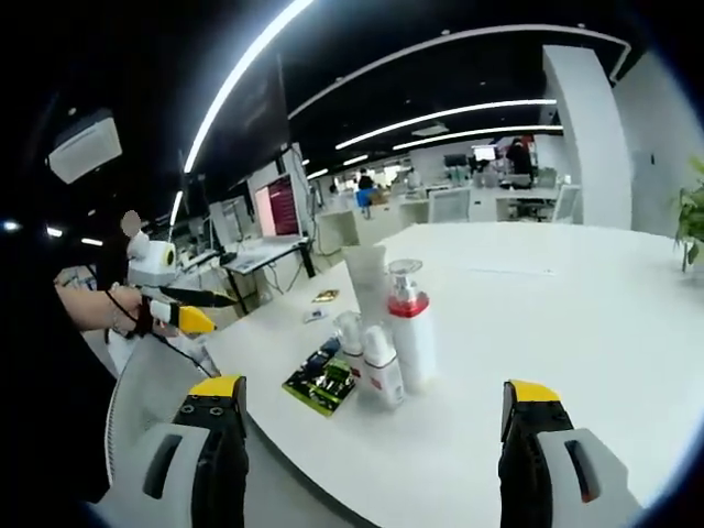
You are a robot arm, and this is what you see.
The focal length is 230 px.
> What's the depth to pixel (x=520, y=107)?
roughly 3.33 m
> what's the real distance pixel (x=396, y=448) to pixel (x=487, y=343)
roughly 0.21 m
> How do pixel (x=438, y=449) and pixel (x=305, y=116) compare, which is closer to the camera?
pixel (x=438, y=449)
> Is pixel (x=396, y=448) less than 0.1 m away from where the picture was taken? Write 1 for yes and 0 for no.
0
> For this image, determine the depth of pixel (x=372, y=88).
roughly 2.92 m
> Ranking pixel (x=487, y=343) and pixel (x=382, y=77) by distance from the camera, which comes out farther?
pixel (x=382, y=77)
